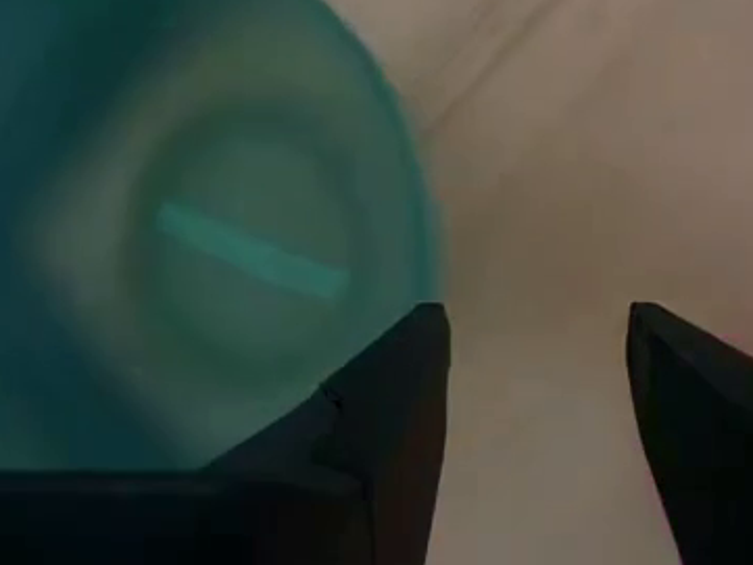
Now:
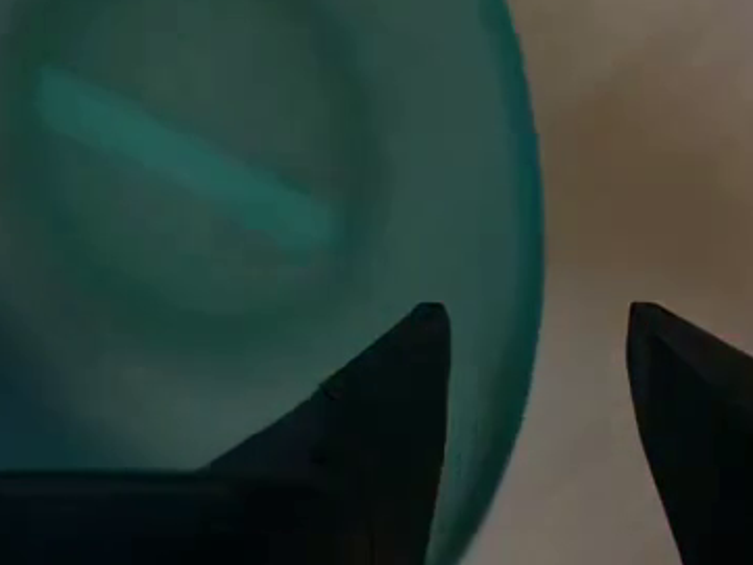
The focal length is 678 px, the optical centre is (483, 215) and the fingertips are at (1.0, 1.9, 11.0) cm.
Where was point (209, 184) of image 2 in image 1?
[266, 265]
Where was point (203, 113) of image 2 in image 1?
[263, 220]
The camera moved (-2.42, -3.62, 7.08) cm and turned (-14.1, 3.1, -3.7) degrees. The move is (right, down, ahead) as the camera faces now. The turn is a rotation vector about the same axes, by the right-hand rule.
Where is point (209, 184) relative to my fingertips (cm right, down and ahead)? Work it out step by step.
In image 1: (266, 265)
Lens distortion: small
With the camera's turn undone = (266, 265) rotated by (14.1, -3.1, 3.7) degrees = (224, 80)
Shift in y = 80 - 184 = -104 px
Pixels from centre = 80 - 215 = -135 px
Depth = (focal length * move down - pixels from centre * move ahead) / shift = (678 * (-3.62) - (-135) * 7.08) / (-104) = (-2454.36 - (-955.8)) / (-104) = -1498.56 / (-104) = 14.4 cm
Right of the camera = (x - centre x) * depth / focal length = (209 - 483) * 14.4 / 678 = -5.8 cm
Down from the camera = (y - centre y) * depth / focal length = (184 - 215) * 14.4 / 678 = -0.7 cm
Offset = (right, down, depth) - fingertips = (-5.8, -0.7, 14.4) - (1.0, 1.9, 11.0) = (-6.8, -2.6, 3.4) cm
Between the fingers? no
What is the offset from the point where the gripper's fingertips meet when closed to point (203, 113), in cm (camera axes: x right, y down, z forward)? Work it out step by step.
In image 1: (263, 220)
Lens distortion: small
With the camera's turn undone = (263, 220) rotated by (14.1, -3.1, 3.7) degrees = (219, 32)
Shift in y = 32 - 113 = -81 px
Pixels from centre = 32 - 215 = -183 px
Depth = (focal length * move down - pixels from centre * move ahead) / shift = (678 * (-3.62) - (-183) * 7.08) / (-81) = (-2454.36 - (-1295.64)) / (-81) = -1158.72 / (-81) = 14.3 cm
Right of the camera = (x - centre x) * depth / focal length = (203 - 483) * 14.3 / 678 = -5.9 cm
Down from the camera = (y - centre y) * depth / focal length = (113 - 215) * 14.3 / 678 = -2.2 cm
Offset = (right, down, depth) - fingertips = (-5.9, -2.2, 14.3) - (1.0, 1.9, 11.0) = (-6.9, -4.1, 3.3) cm
Between the fingers? no
